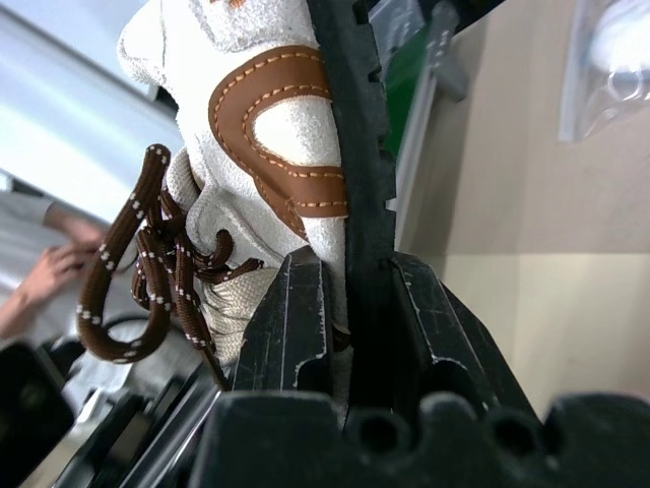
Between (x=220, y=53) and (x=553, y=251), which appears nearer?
(x=220, y=53)

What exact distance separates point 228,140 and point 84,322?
0.201ft

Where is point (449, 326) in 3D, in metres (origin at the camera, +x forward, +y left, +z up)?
(0.068, -0.022, -0.014)

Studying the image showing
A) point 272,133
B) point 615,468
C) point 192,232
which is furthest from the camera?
point 192,232

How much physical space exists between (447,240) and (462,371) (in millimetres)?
353

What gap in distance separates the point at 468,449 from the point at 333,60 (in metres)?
0.070

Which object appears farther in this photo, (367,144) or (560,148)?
(560,148)

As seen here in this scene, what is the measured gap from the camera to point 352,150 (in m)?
0.081

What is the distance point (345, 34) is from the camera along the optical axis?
0.078 meters

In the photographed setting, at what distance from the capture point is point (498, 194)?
0.371 m

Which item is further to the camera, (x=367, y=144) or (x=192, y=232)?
(x=192, y=232)

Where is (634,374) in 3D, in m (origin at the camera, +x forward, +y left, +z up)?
(0.215, -0.168, -0.071)

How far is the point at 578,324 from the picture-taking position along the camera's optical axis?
0.252 m

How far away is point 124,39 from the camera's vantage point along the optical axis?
120 mm

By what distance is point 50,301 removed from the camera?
888 millimetres

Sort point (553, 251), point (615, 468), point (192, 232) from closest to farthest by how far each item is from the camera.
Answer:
1. point (615, 468)
2. point (192, 232)
3. point (553, 251)

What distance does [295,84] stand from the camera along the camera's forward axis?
0.256 ft

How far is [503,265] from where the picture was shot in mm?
326

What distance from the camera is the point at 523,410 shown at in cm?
6.5

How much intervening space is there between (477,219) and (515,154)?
0.070 m

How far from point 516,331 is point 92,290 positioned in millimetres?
273

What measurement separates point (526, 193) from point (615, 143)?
7.1 centimetres

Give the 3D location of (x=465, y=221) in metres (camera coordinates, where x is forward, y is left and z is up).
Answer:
(0.390, -0.139, 0.021)
